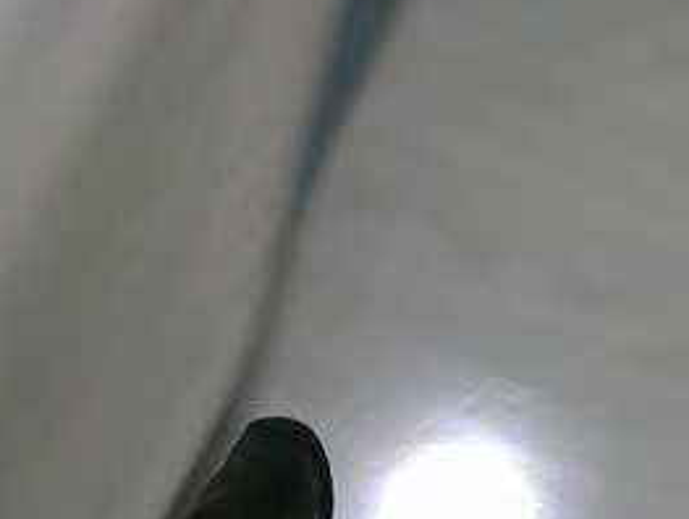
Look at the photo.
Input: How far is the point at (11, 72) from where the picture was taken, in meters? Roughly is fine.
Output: 0.28 meters
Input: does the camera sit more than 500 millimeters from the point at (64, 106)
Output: no
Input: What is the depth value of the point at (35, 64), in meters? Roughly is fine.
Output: 0.28 meters
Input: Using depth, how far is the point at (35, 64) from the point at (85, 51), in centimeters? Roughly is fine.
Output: 2 centimeters
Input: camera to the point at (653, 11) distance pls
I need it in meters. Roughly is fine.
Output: 0.80 meters
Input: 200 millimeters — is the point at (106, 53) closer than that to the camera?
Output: no
